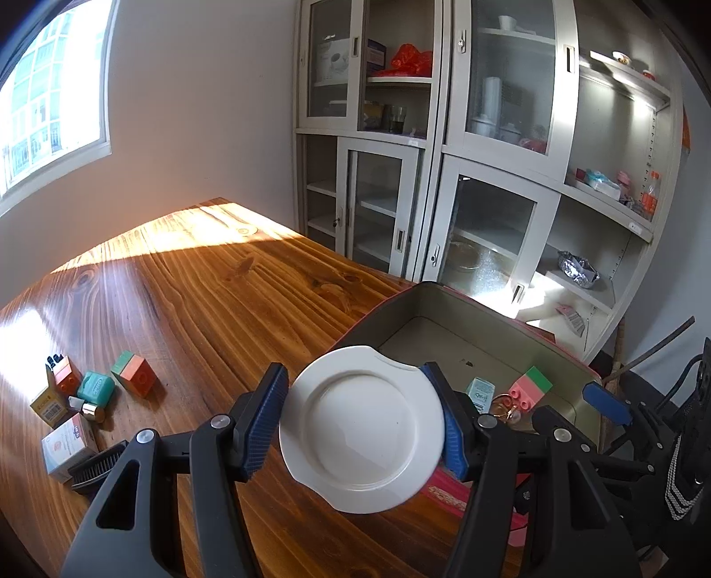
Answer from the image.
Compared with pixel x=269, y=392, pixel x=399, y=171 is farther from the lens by 925 millimeters.
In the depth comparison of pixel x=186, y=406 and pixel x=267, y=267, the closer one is pixel x=186, y=406.
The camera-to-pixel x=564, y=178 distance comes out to 571 millimeters.
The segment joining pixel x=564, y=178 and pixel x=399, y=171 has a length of 640 millimeters.
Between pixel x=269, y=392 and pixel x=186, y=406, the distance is 194 millimeters.
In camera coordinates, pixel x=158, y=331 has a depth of 286 millimeters.
